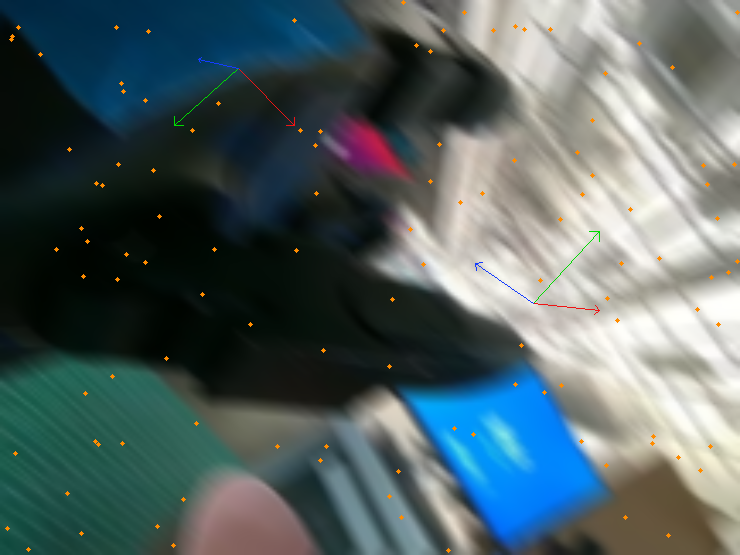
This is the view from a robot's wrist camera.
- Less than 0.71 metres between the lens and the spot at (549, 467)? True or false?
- False.
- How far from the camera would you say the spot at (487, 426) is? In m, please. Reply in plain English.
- The distance from the camera to the spot at (487, 426) comes out to 1.133 metres.
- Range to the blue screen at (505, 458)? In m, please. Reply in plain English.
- Looking through the camera, the blue screen at (505, 458) is about 1.128 metres away.
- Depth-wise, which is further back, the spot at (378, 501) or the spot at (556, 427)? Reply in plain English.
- Seen from the camera, of the spot at (378, 501) and the spot at (556, 427) the further one is the spot at (556, 427).
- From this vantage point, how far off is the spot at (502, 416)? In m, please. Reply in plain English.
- The spot at (502, 416) sits 1.136 metres from the camera.
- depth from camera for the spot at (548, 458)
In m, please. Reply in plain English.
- The camera sees the spot at (548, 458) at a depth of 1.132 metres.
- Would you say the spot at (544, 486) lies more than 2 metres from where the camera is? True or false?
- False.
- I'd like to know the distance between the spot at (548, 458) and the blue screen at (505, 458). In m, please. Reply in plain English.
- The distance of the spot at (548, 458) from the blue screen at (505, 458) is about 0.110 metres.
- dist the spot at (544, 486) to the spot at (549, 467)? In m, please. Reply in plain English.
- The spot at (544, 486) and the spot at (549, 467) are 0.048 metres apart.
